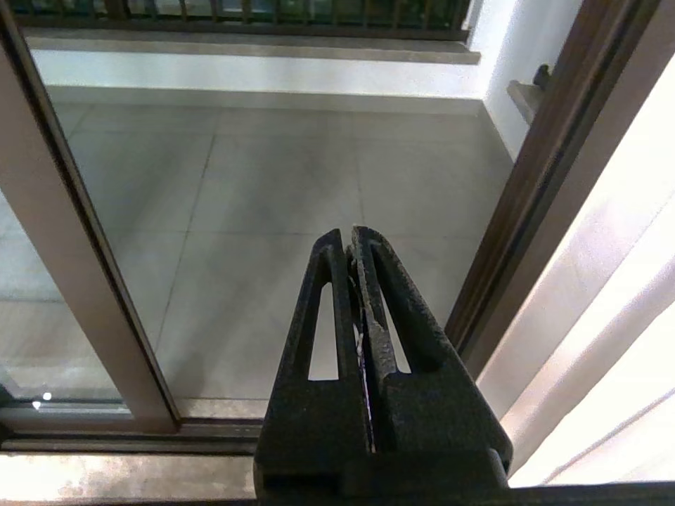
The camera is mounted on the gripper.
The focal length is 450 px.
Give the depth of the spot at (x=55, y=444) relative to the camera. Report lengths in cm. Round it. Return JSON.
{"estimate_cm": 117}
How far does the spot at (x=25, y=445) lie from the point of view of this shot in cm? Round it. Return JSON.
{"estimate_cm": 117}
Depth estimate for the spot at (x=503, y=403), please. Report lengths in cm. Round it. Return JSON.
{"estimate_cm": 73}
